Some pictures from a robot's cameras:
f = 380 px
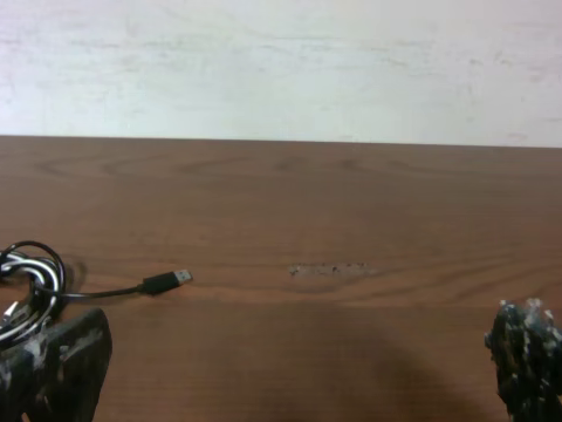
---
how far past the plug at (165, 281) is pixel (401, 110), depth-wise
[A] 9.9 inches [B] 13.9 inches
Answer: [A]
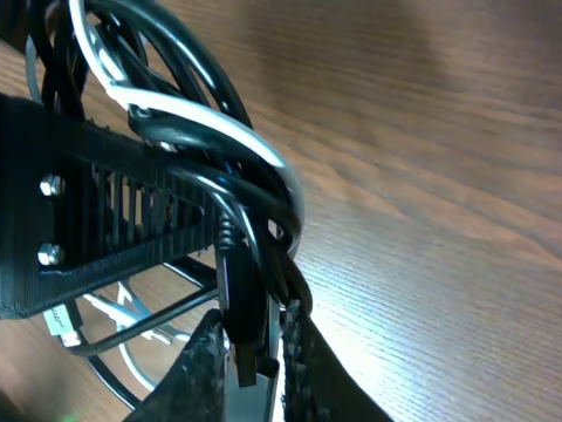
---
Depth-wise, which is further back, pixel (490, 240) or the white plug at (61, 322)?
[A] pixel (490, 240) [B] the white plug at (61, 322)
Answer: [A]
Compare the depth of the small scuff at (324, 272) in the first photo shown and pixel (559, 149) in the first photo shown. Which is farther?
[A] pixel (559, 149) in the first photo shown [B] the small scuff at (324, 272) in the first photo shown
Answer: [A]
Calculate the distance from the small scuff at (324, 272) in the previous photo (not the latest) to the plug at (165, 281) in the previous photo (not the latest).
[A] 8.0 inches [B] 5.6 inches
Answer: [B]
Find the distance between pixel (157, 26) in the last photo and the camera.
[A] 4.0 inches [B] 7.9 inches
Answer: [A]
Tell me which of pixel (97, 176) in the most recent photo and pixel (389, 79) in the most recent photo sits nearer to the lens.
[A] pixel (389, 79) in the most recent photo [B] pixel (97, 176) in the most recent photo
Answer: [B]
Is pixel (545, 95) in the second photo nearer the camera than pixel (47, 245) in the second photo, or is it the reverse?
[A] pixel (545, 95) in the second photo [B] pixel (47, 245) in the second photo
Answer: [B]
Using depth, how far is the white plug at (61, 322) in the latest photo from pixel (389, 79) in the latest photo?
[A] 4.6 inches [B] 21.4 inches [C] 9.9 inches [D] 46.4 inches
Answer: [C]
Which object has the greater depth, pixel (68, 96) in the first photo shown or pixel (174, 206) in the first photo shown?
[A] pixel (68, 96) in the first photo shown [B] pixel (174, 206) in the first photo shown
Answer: [A]
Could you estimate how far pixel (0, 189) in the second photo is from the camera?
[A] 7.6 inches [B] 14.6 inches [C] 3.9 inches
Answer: [C]
